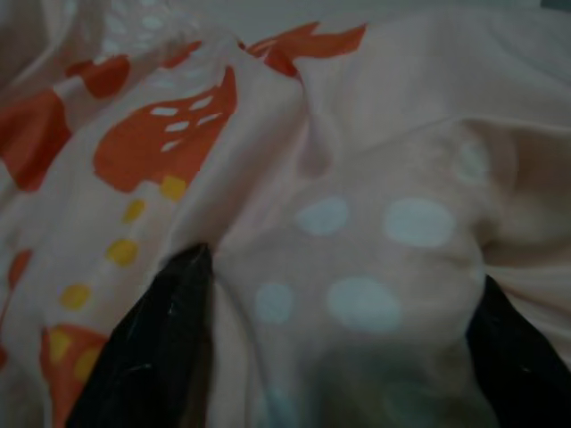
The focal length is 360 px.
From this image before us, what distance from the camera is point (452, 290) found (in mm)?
68

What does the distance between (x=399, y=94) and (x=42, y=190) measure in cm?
13.1

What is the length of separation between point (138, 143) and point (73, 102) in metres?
0.07

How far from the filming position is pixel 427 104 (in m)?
0.10

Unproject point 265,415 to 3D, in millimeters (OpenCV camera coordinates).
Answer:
(-4, 40, 70)

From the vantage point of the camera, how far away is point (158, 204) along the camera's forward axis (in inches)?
4.30

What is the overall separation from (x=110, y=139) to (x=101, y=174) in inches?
0.68

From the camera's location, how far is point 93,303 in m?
0.10

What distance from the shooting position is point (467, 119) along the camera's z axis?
0.09 meters

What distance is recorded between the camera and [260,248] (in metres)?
0.09

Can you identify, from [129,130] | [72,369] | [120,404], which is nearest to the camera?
[120,404]

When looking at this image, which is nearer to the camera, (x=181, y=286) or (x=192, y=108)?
(x=181, y=286)

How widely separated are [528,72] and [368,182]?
0.201 ft

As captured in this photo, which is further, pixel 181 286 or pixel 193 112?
pixel 193 112

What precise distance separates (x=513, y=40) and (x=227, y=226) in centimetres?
10.3

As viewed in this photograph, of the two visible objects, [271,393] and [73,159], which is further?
[73,159]

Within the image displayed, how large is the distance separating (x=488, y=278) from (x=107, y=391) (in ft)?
0.26

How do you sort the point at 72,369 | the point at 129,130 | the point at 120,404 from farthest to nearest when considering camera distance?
the point at 129,130 → the point at 72,369 → the point at 120,404

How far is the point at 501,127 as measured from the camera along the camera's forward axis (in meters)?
0.09

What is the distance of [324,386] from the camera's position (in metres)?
0.07

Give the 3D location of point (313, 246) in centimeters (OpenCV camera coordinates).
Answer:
(0.6, 0.8, 7.8)

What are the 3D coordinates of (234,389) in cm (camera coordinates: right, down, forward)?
(-1.2, 4.0, 8.1)

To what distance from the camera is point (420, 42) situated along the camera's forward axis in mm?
114
